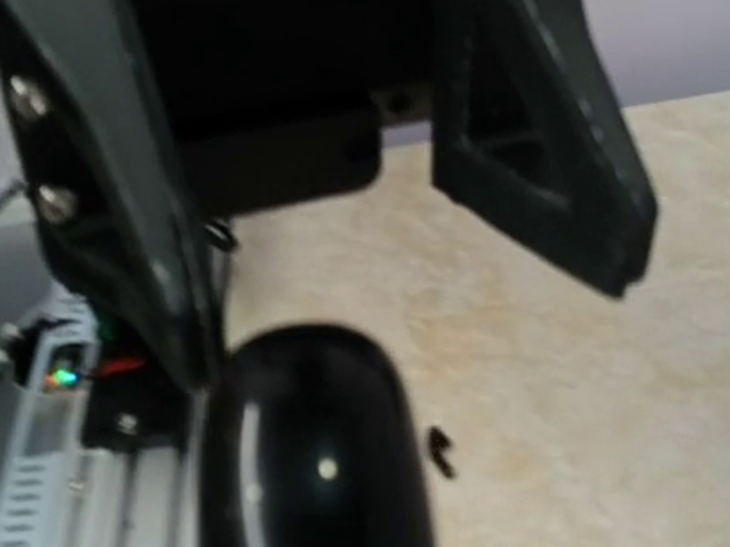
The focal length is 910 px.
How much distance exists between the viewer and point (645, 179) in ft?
0.364

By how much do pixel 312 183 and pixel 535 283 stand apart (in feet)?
1.338

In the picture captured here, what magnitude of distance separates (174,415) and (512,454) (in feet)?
0.649

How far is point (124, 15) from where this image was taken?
0.133m

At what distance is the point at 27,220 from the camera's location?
738 mm

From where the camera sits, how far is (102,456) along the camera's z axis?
1.734 ft

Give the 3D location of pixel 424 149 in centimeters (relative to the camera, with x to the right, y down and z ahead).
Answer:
(4.8, -9.8, 71.7)

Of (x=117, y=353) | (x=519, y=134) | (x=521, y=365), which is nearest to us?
(x=519, y=134)

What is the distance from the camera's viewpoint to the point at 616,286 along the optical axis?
0.119 m

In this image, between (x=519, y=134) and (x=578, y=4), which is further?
(x=519, y=134)

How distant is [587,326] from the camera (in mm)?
544

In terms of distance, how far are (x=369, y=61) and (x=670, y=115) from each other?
0.571 meters

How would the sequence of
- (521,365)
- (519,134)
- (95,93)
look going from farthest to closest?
1. (521,365)
2. (519,134)
3. (95,93)

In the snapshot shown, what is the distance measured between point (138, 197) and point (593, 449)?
406 mm

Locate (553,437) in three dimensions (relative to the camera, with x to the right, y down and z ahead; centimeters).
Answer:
(10.2, 8.9, 48.7)

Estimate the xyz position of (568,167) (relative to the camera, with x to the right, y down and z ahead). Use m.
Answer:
(0.027, -0.014, 0.120)

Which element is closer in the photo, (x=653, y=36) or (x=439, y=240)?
(x=439, y=240)

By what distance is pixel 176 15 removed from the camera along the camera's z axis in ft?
0.510

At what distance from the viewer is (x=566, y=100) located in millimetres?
115

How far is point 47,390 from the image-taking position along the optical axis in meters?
0.582

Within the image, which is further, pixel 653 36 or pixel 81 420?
pixel 653 36

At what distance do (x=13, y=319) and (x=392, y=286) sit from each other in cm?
28.1

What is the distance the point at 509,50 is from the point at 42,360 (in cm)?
54.3
